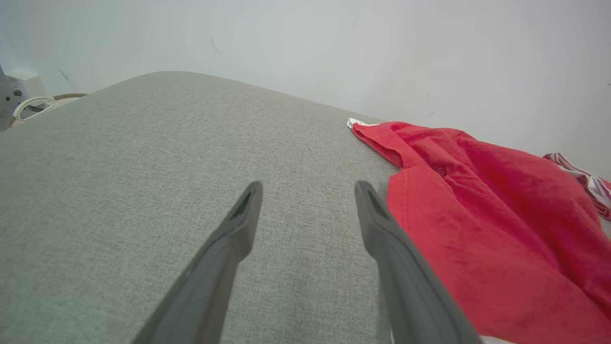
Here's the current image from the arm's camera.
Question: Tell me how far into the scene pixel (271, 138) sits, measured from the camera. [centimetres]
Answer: 27 cm

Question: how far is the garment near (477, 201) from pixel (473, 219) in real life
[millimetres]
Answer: 34 mm

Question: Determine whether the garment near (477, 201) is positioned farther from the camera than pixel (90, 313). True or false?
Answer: true

